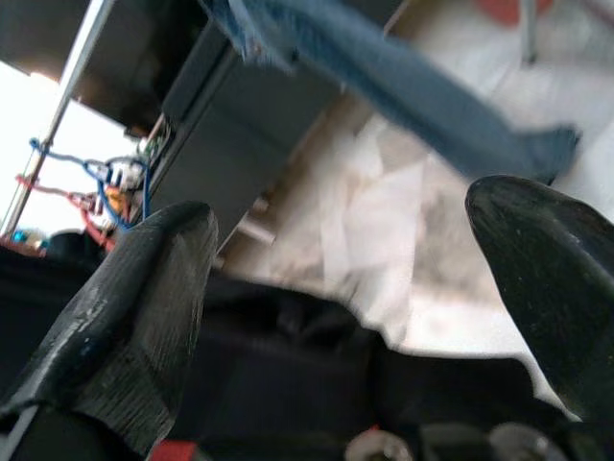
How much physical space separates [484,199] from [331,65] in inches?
15.39

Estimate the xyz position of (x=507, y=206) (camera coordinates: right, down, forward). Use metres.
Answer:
(0.043, -0.004, 0.083)

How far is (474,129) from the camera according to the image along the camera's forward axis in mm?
524

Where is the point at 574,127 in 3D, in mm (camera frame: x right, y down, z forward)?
(517, -190, 746)

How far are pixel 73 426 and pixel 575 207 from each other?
0.090 metres

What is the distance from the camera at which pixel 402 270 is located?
923mm

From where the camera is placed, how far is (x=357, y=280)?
1034mm

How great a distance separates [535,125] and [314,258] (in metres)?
0.687

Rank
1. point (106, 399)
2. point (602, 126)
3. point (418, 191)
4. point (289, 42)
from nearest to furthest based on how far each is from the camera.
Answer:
1. point (106, 399)
2. point (289, 42)
3. point (602, 126)
4. point (418, 191)

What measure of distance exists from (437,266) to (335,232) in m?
0.386

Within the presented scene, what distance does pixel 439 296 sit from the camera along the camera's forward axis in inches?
32.41

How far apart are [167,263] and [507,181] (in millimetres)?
76

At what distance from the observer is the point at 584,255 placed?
6.4 centimetres

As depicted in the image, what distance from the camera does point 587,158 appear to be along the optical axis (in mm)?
706

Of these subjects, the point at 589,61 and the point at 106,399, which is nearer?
the point at 106,399

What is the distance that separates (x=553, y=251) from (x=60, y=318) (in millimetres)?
86

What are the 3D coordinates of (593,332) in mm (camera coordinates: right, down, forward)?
(47, 18, 63)

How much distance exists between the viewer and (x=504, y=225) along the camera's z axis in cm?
8.4

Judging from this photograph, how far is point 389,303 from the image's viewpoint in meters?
0.926

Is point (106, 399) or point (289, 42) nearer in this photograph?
point (106, 399)

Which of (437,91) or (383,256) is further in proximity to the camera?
(383,256)

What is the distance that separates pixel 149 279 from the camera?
0.064 m

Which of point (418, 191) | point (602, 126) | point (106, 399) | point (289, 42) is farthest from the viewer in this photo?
point (418, 191)
